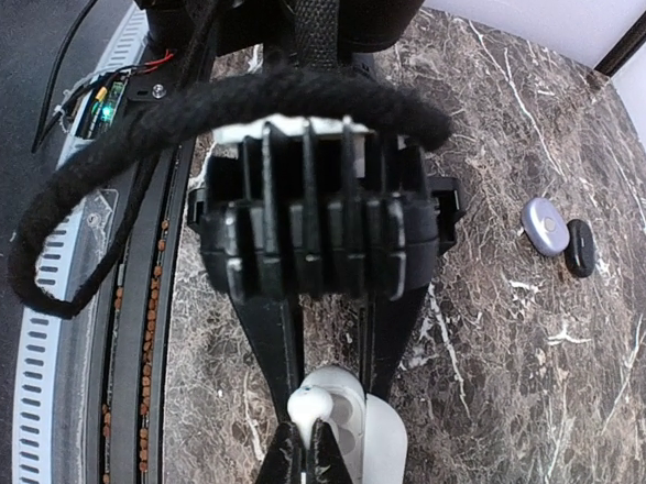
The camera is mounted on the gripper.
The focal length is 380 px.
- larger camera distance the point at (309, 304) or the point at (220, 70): The point at (220, 70).
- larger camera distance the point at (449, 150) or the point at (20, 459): The point at (449, 150).
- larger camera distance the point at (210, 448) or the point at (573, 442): The point at (573, 442).
